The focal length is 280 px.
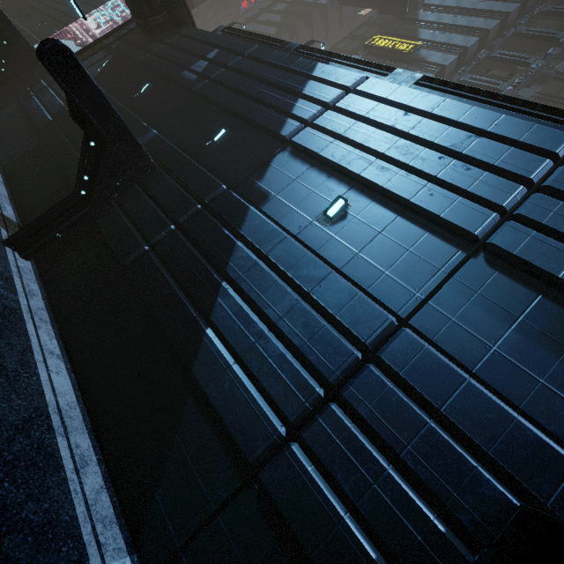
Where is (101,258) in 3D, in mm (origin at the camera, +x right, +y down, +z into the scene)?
(-5297, -686, 8289)

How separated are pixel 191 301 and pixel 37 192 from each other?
941 centimetres

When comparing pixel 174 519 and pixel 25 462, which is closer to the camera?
pixel 25 462

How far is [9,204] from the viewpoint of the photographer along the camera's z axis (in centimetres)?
1067

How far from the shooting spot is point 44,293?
811 cm

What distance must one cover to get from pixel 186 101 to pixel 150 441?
1239 centimetres

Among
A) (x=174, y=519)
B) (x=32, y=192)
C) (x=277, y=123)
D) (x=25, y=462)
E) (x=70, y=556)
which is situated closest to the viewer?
(x=70, y=556)

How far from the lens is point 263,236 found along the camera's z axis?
6949mm

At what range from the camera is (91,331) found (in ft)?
23.2

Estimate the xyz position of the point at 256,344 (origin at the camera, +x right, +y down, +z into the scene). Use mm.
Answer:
(-521, 1244, 5648)

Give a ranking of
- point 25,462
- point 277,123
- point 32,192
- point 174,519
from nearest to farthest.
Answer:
point 25,462
point 174,519
point 277,123
point 32,192

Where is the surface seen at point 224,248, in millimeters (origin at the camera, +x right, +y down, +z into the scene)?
(-1447, -851, 7070)

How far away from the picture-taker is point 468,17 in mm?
26578

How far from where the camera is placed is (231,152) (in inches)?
366

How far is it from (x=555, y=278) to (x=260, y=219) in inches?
237

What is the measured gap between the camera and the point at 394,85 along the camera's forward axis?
859 cm

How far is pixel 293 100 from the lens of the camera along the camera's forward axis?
948cm

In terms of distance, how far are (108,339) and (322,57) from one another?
12762 millimetres

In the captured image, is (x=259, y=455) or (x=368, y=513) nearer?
(x=368, y=513)

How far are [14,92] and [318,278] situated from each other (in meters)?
24.0

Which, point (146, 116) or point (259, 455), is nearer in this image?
point (259, 455)

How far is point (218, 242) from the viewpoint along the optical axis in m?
7.21

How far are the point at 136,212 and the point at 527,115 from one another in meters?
11.3
